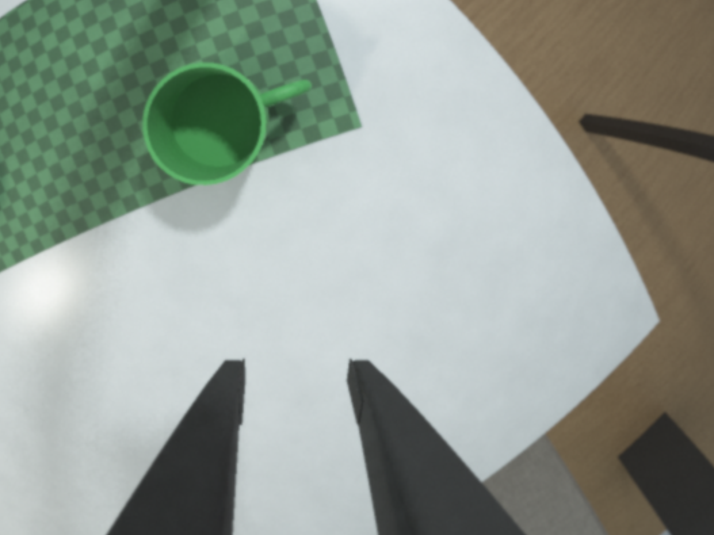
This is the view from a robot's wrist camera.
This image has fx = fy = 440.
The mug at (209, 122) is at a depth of 330 millimetres.
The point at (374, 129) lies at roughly 360 millimetres from the camera.
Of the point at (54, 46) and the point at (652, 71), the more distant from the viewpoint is the point at (652, 71).
